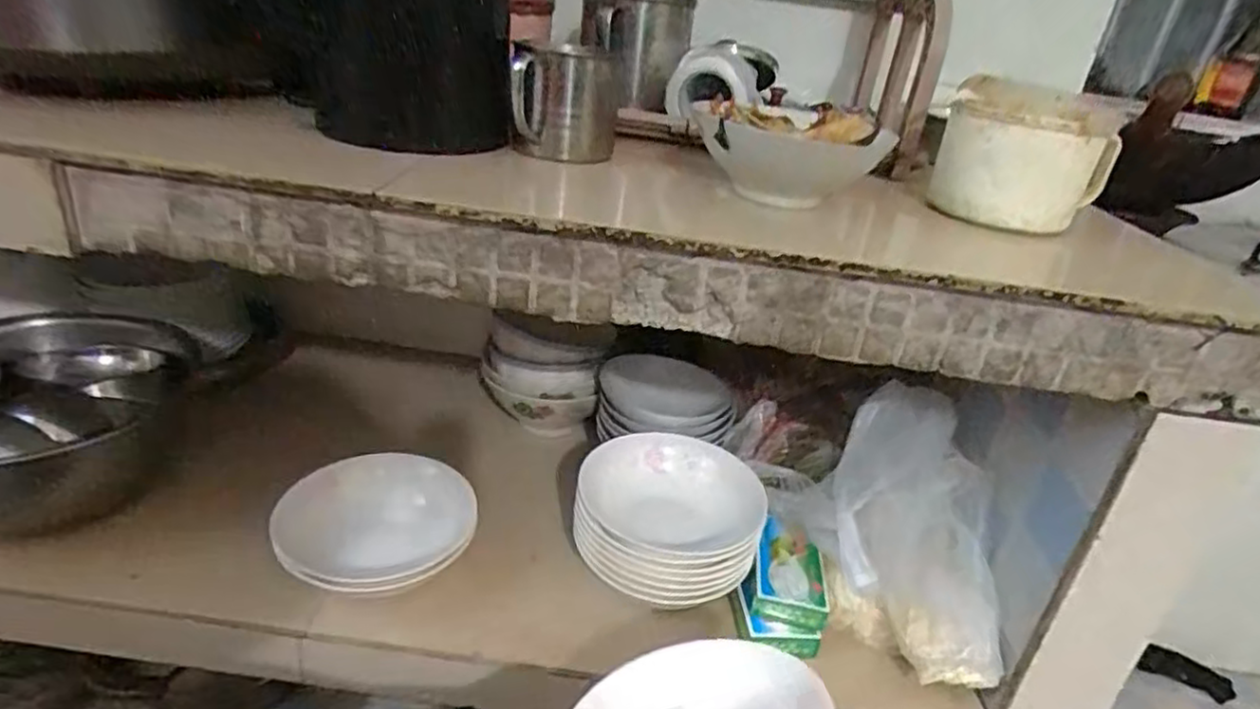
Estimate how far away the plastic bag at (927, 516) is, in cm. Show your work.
Edge pixels: (903, 383), (923, 685)
Physical size ≈ 27.5 cm
Size in pixels = √((923 − 903)² + (685 − 383)²) = 303 px
Focal length ≈ 690 px
Depth = focal length × physical size / size in pixels = 690 × 27.5 / 303 = 62.6 cm
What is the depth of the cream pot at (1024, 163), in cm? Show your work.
Edge pixels: (942, 138), (1108, 179)
Physical size ≈ 13.5 cm
Size in pixels = √((1108 − 942)² + (179 − 138)²) = 171 px
Depth = focal length × physical size / size in pixels = 690 × 13.5 / 171 = 54.5 cm
